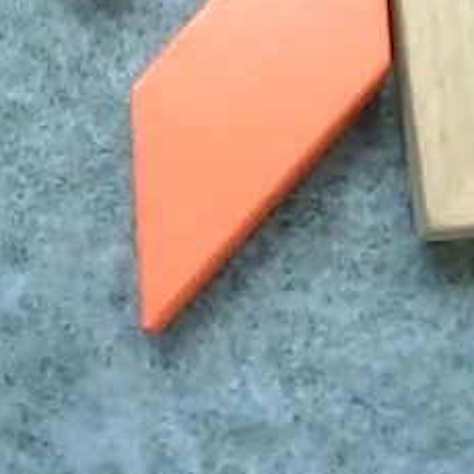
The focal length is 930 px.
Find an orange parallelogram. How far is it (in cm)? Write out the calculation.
Position in the image: (283, 56)
Edges: (184, 28), (322, 149)
Size in the image = √((322 − 184)² + (149 − 28)²) = 184 px
Real size ≈ 2.5 cm
Distance = focal length × real size ÷ size in the image = 930 × 2.5 ÷ 184 = 12.6 cm
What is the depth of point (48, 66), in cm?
14.1
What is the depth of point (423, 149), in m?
0.12
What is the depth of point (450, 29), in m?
0.13
